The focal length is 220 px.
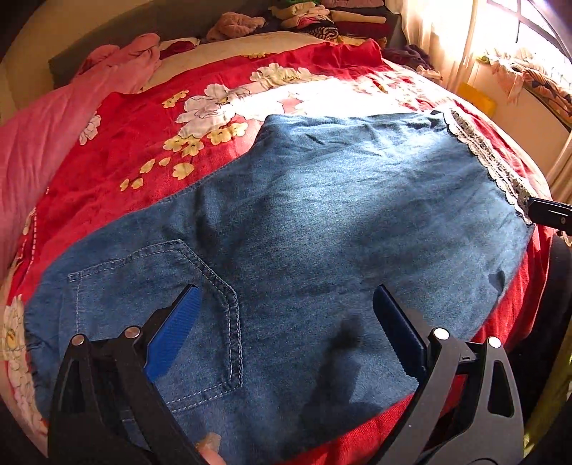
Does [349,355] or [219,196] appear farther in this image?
[219,196]

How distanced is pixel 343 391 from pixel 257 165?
15.9 cm

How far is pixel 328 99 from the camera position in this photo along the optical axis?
0.266 m

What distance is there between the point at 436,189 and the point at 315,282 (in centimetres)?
13.8

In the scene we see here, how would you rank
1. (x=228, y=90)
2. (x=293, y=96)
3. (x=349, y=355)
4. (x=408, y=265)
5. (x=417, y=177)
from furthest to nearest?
(x=228, y=90)
(x=293, y=96)
(x=417, y=177)
(x=408, y=265)
(x=349, y=355)

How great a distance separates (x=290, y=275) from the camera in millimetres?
127

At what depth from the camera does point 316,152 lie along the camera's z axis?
17.3 centimetres

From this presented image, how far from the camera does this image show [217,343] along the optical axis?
0.346 feet

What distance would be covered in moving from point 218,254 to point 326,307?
2.81 inches

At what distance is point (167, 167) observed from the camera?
7.70 inches

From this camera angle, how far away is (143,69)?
57.9 centimetres

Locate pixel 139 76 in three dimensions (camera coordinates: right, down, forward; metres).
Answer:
(-0.536, -0.558, 0.529)

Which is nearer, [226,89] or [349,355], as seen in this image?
[349,355]

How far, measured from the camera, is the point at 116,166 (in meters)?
0.211

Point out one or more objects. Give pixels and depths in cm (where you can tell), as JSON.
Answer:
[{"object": "sunlit window", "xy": [501, 36]}, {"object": "back pocket", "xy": [150, 286], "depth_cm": 10.8}, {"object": "red floral bedspread", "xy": [136, 142], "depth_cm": 22.9}, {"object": "pink quilt", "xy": [39, 150]}]

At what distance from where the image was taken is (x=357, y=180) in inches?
6.21

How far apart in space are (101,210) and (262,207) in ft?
0.607

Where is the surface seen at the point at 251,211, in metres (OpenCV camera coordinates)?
(-0.022, -0.011, 0.143)
